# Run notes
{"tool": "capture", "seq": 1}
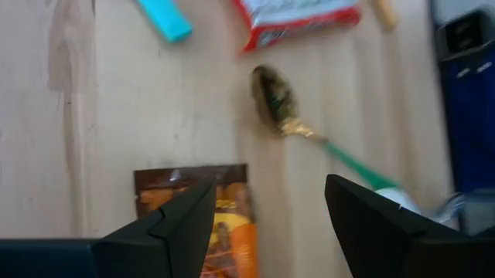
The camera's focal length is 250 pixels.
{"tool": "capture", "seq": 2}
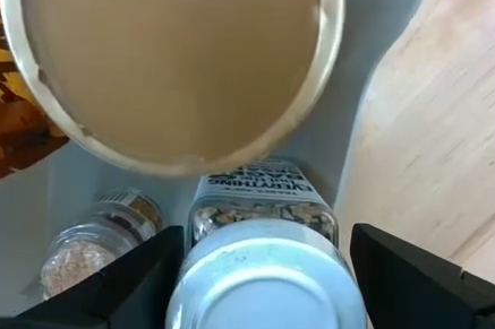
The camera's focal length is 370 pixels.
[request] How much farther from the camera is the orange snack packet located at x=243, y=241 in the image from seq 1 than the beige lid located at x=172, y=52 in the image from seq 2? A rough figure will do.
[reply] 10 centimeters
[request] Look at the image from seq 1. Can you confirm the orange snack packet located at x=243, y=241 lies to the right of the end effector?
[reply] No
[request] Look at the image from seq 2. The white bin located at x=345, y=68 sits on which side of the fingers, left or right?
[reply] Right
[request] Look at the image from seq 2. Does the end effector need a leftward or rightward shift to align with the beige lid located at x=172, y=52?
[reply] Left
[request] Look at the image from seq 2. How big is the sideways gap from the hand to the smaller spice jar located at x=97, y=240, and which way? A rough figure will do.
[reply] 6 centimeters to the left
